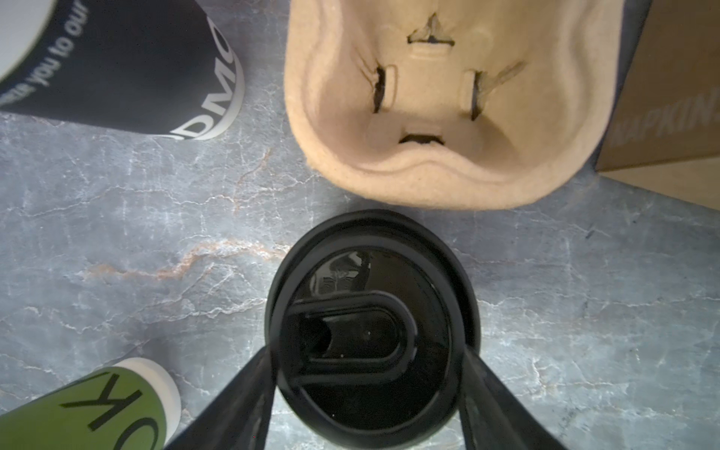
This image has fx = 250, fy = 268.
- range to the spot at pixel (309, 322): 4 inches
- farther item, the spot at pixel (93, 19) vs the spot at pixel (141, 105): the spot at pixel (141, 105)
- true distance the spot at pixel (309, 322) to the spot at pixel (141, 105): 4 inches
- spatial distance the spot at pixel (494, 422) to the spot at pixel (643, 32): 7 inches
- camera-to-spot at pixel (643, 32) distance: 5 inches
